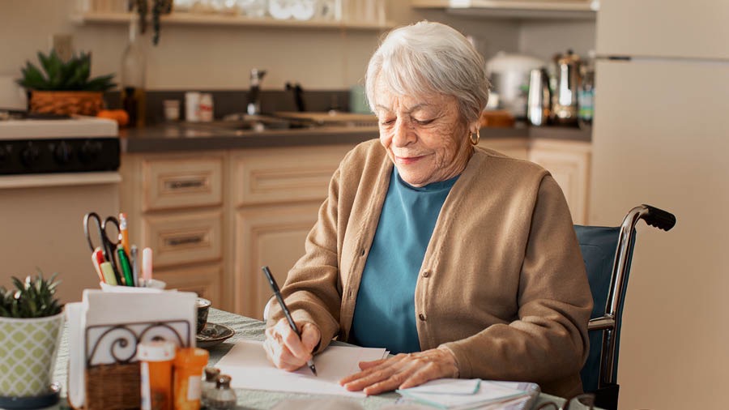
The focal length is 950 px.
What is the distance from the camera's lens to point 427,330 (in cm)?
158

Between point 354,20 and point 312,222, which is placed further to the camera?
point 354,20

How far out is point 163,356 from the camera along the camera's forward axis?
1.09 metres

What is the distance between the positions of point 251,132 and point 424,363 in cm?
197

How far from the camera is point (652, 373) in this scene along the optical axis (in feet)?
9.67

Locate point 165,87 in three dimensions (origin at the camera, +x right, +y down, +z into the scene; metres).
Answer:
(-0.79, -0.47, 3.78)

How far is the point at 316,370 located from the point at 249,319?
292mm

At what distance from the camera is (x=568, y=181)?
359 cm

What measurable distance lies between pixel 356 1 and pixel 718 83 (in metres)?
1.77

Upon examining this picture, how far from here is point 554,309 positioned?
1.50 m

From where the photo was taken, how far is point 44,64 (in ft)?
10.8

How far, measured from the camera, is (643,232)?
116 inches

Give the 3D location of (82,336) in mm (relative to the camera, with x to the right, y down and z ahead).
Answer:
(-326, 152, 1092)

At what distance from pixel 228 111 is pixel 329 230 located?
89.2 inches

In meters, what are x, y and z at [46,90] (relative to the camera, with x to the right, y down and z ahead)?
(-1.09, -0.39, 3.24)

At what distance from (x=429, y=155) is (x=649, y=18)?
1.60 meters

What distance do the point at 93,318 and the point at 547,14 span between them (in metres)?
3.46

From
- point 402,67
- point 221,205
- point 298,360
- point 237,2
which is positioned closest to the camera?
point 298,360

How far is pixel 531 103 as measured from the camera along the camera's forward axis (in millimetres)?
3898

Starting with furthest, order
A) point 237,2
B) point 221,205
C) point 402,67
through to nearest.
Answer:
point 237,2
point 221,205
point 402,67

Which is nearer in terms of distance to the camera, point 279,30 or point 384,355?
point 384,355

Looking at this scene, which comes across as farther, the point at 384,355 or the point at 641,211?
the point at 641,211

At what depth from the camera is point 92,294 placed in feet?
3.56
